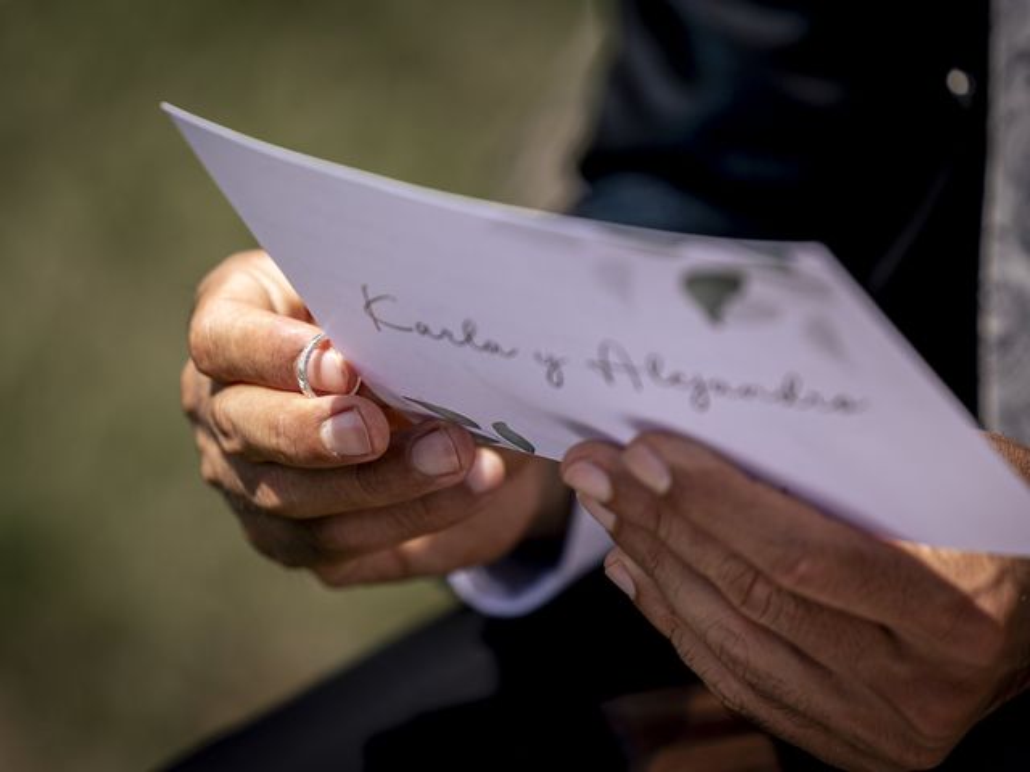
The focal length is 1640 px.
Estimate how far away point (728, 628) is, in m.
0.401
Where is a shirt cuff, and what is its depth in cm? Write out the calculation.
Pixel: (533, 576)
Opposite edges: (465, 602), (609, 537)
Span in the image = √((609 - 465)² + (602 - 537)²) = 158 px
Actual span ≈ 5.4 cm
Depth = focal length · actual span / span in the image = 1640 · 5.4 / 158 = 56.1 cm
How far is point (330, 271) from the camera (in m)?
0.390
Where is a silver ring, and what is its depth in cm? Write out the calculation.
Pixel: (303, 365)
Opposite edges: (301, 393), (316, 335)
Span in the image = √((316 - 301)² + (393 - 335)²) = 60 px
Actual span ≈ 1.6 cm
Depth = focal length · actual span / span in the image = 1640 · 1.6 / 60 = 43.7 cm
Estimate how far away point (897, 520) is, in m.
0.361
